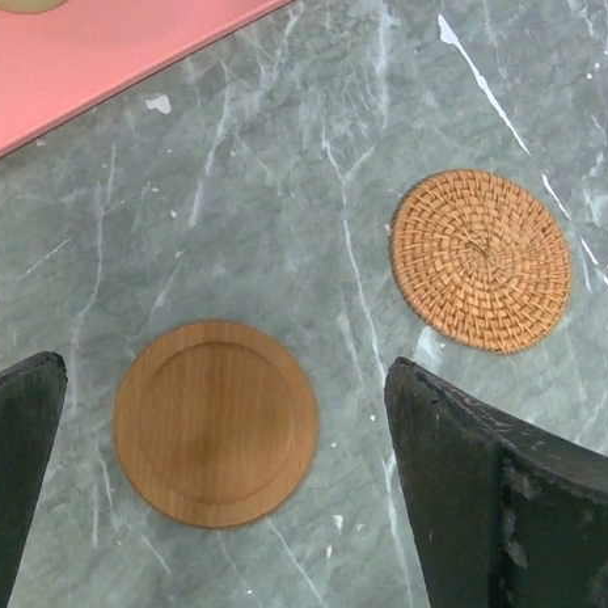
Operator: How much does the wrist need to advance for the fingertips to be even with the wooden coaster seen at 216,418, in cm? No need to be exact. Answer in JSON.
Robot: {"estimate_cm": 4}
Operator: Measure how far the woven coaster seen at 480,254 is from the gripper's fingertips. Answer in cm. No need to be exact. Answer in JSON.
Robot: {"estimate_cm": 19}
